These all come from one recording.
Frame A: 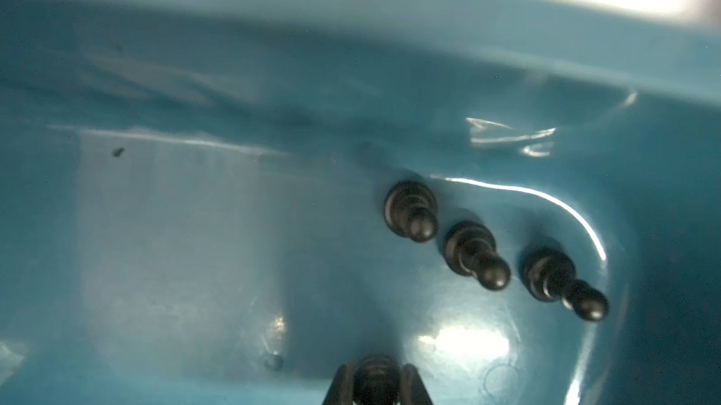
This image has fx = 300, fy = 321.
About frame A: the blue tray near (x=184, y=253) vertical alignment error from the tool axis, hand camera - Up by 3.6 cm.
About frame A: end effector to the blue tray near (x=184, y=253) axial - 1.7 cm.
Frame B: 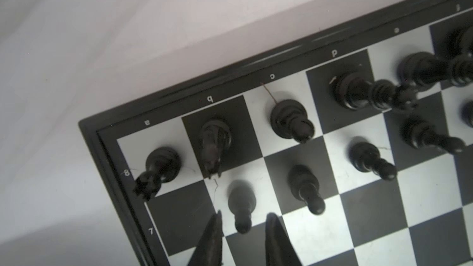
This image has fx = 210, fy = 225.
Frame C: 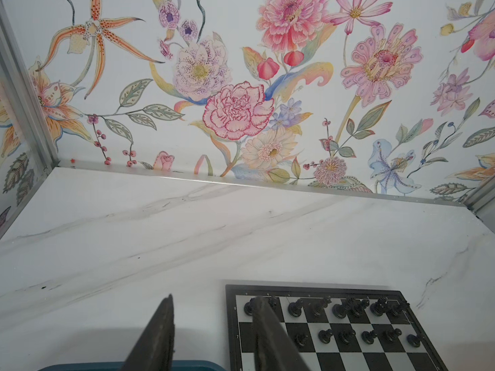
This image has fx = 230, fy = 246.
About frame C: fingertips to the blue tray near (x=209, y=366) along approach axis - 7.7 cm.
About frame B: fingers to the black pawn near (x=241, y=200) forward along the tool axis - 2.3 cm.
